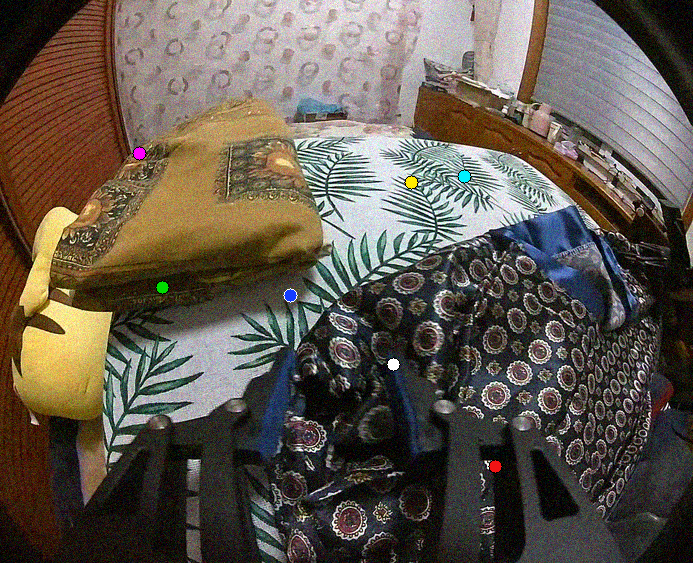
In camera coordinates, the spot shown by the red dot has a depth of six centimetres.
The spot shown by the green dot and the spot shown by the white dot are twelve centimetres apart.
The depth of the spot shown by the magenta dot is twenty centimetres.
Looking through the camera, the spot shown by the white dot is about ten centimetres away.
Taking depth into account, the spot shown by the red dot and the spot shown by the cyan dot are thirty-two centimetres apart.
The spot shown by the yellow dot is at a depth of twenty-five centimetres.
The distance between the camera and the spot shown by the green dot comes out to twelve centimetres.
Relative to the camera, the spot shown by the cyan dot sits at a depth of twenty-eight centimetres.
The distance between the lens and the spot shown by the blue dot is fifteen centimetres.
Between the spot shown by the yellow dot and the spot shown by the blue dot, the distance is eighteen centimetres.
